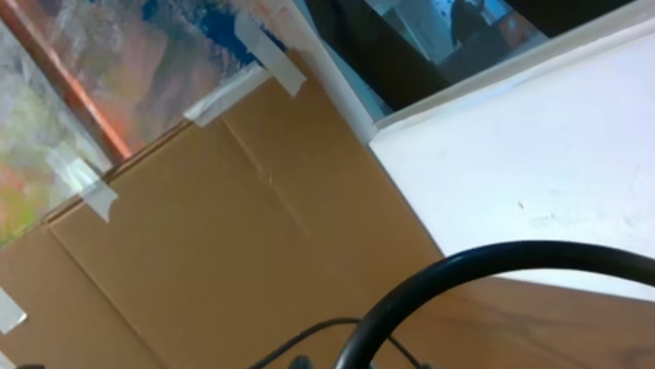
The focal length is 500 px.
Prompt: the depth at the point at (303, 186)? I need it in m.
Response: Approx. 1.049 m.

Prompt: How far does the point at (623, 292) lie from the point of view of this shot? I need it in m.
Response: Approx. 0.714 m.

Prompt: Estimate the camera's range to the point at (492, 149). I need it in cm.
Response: Approx. 77.8 cm.

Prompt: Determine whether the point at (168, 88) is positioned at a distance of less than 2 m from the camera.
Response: Yes.

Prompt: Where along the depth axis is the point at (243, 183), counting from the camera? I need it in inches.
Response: Approx. 39.9 in.

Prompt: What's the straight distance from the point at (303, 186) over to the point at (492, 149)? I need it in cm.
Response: Approx. 41.2 cm.

